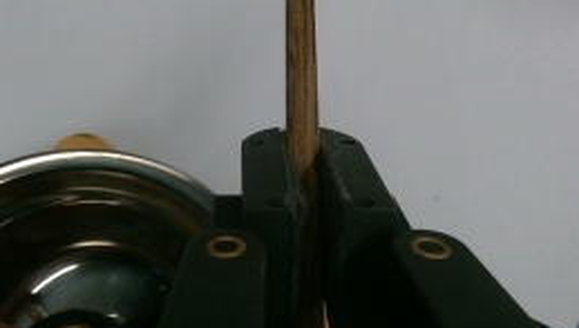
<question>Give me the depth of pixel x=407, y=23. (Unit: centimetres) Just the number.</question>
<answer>25.1</answer>
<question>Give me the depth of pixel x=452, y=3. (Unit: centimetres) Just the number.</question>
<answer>25.8</answer>
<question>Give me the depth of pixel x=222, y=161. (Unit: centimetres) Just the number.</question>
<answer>21.5</answer>
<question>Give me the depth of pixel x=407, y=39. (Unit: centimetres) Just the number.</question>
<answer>24.8</answer>
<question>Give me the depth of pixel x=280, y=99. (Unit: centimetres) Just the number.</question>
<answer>22.8</answer>
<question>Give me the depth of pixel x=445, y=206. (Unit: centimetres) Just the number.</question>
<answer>22.2</answer>
